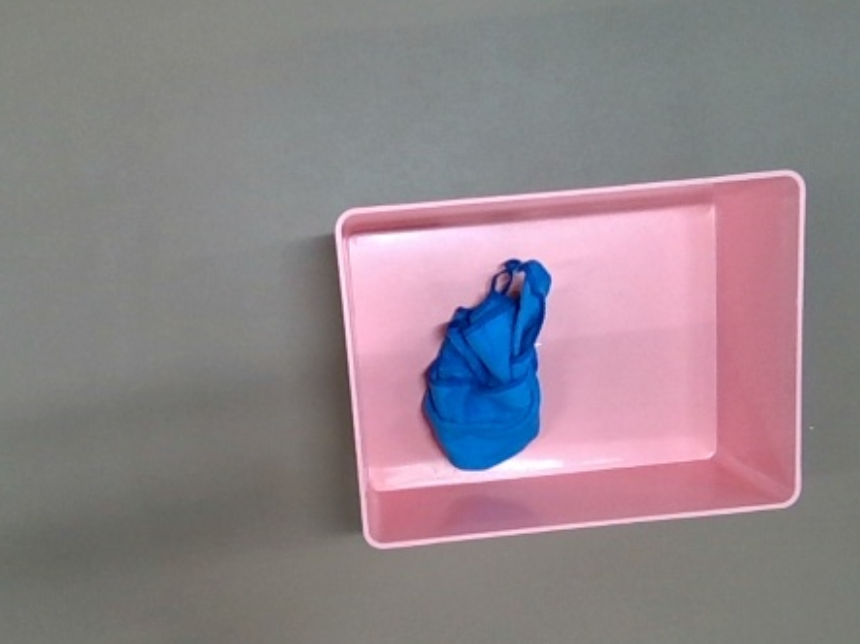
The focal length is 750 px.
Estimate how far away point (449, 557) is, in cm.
64.6
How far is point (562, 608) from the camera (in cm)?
65.6
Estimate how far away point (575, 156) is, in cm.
58.7
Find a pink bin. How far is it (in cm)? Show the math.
Position in the image: (676, 301)
Endpoints: (350, 379), (801, 340)
Span in pixels = sqrt((801 - 350)**2 + (379 - 340)**2) = 453 px
Actual span ~ 33.1 cm
Distance from the camera = focal length * actual span / span in pixels = 750 * 33.1 / 453 = 54.8 cm
